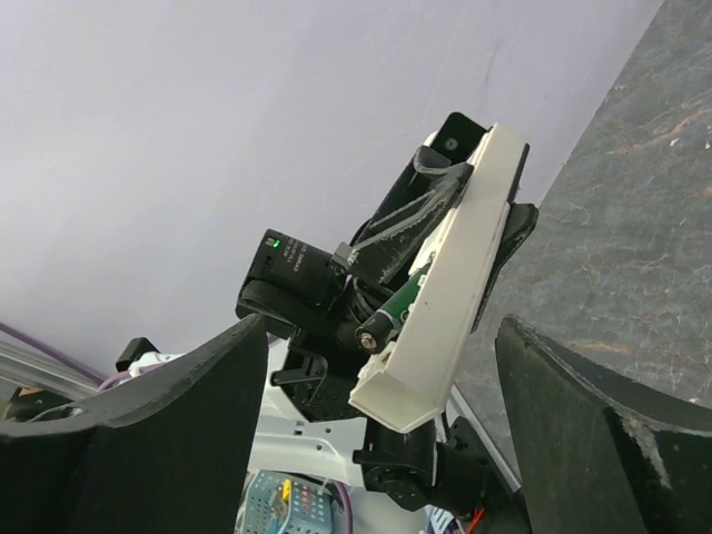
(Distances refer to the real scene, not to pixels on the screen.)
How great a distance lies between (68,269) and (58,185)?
0.389 feet

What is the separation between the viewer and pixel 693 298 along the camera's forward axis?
0.38 m

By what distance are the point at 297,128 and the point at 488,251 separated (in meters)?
0.57

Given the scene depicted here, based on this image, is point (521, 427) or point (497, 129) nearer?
point (521, 427)

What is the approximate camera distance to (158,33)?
2.114 ft

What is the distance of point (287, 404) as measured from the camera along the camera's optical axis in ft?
1.28

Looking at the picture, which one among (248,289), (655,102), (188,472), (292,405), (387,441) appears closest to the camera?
(188,472)

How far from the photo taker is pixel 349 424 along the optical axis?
0.47 metres

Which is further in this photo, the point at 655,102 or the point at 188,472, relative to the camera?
the point at 655,102

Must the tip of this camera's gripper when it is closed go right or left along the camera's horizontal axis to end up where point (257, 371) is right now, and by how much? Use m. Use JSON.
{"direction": "left", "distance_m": 0.036}

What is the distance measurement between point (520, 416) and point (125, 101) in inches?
27.33

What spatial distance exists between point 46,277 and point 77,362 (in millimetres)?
134

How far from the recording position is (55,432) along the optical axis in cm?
6.1

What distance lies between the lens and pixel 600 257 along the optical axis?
0.51 metres

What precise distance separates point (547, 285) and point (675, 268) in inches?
6.80

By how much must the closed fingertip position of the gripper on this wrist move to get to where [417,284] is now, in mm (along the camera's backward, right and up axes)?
(-19, 14, 11)

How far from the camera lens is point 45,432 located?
6.0 centimetres

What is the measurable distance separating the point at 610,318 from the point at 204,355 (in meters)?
0.45

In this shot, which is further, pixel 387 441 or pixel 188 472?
pixel 387 441

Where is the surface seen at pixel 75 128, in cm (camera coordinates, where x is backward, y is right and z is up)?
(-66.3, -37.3, 18.5)

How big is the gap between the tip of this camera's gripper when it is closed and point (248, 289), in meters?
0.19

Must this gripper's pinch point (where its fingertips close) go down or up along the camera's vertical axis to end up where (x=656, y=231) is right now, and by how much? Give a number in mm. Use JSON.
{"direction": "up", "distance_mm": 52}

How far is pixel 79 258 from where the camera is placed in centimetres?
70.4

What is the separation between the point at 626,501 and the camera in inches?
2.61

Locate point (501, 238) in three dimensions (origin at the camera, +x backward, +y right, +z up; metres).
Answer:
(-0.188, 0.058, 0.011)

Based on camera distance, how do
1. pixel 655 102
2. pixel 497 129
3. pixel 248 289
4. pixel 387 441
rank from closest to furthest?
pixel 497 129
pixel 248 289
pixel 387 441
pixel 655 102

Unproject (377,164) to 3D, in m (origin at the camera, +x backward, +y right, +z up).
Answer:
(-0.718, 0.034, 0.153)
